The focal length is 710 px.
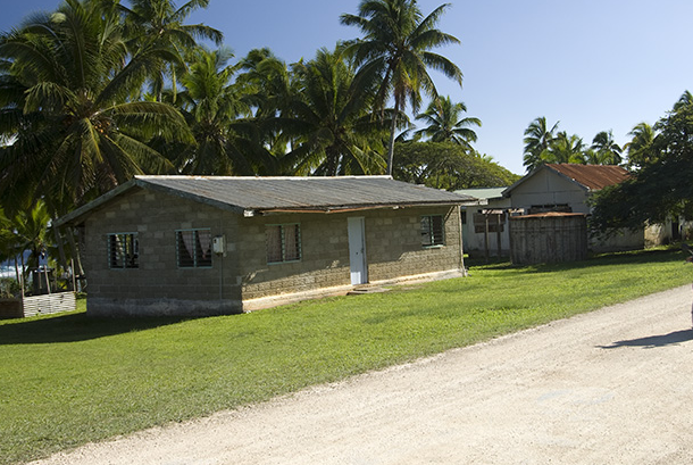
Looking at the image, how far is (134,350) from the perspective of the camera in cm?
1275

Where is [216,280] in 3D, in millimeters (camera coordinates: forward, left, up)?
(17369, 3153, -1153)

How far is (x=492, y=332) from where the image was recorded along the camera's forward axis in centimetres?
1080

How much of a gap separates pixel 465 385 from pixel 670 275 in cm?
1228

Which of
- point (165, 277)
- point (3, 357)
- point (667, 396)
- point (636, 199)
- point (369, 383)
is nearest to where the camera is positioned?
point (667, 396)

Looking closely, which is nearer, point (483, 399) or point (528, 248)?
point (483, 399)

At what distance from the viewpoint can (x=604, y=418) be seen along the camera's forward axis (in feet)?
19.9

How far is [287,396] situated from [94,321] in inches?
520

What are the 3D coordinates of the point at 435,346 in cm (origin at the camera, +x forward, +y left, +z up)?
(1003, -126, -160)

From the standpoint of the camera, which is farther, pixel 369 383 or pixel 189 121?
pixel 189 121

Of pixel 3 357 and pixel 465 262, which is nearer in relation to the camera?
pixel 3 357

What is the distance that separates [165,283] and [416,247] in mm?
7832

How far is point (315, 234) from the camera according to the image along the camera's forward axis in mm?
19056

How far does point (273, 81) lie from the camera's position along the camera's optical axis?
37.5m

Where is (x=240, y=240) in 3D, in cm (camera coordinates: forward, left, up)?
(1696, 252, -18)

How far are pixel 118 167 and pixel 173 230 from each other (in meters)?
8.30

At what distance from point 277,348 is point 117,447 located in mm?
5059

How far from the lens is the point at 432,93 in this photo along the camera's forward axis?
107 ft

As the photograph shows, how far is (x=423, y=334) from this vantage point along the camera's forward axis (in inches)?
440

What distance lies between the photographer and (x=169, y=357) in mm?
11413

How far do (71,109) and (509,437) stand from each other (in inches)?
918

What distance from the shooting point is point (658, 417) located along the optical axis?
6028mm

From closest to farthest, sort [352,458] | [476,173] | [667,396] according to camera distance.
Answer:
[352,458] < [667,396] < [476,173]
